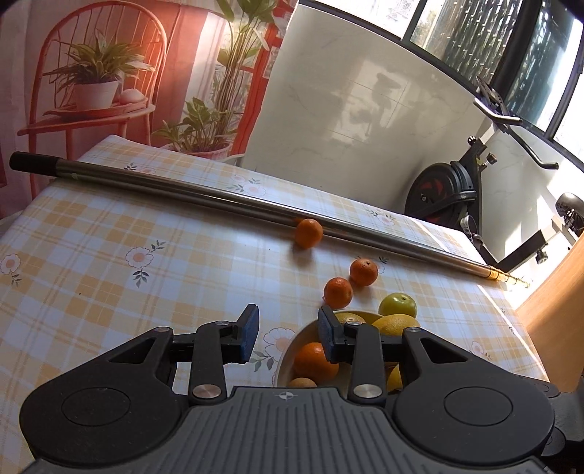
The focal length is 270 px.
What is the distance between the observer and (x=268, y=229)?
1.244 feet

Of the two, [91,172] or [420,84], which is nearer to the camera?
[91,172]

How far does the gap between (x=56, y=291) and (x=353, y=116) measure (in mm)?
1469

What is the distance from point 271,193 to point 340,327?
368 millimetres

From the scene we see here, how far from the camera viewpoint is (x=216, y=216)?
0.361 m

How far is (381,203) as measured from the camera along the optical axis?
168.5 cm

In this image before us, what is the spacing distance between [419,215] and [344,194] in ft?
1.622

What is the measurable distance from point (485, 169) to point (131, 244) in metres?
1.634

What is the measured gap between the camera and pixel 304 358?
0.700 feet

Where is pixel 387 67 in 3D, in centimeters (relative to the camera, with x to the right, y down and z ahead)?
(52.6, -93.6, 112.8)

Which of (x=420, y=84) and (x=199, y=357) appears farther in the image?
(x=420, y=84)

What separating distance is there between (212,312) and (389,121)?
1471 mm

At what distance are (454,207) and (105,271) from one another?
134.1 cm

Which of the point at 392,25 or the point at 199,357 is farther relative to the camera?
the point at 392,25

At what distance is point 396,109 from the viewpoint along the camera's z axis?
4.218 ft

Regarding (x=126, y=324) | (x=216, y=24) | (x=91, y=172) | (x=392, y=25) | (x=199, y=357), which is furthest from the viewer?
(x=392, y=25)

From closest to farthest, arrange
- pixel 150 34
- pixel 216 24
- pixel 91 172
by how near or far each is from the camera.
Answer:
pixel 91 172
pixel 150 34
pixel 216 24

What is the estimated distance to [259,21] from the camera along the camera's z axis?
0.752 metres

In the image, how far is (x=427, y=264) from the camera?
1.488 ft

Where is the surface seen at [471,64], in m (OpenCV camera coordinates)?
(1.232, -1.217, 1.191)

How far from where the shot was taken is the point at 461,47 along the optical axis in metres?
1.123

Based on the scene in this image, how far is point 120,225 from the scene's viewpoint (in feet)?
0.946

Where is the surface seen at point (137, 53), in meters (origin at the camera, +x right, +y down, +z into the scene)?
(-0.435, -0.561, 0.552)
